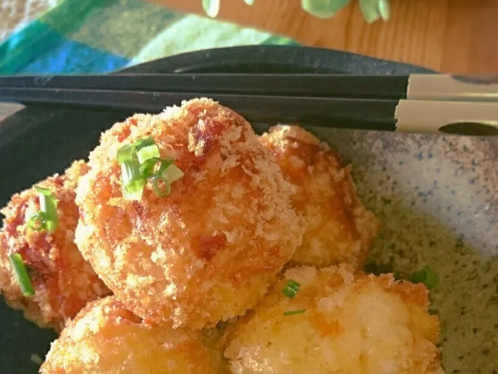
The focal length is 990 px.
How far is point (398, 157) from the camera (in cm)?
28.4
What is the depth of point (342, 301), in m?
0.26
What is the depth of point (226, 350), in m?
0.27
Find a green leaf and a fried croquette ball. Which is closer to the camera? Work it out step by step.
Green leaf: pixel (370, 2), depth ≈ 39.8 cm
Fried croquette ball: pixel (189, 222), depth ≈ 25.1 cm
Compare the depths: 25.1 < 39.8
Closer: fried croquette ball
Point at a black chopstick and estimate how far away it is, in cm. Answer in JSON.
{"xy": [203, 84], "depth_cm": 28.8}
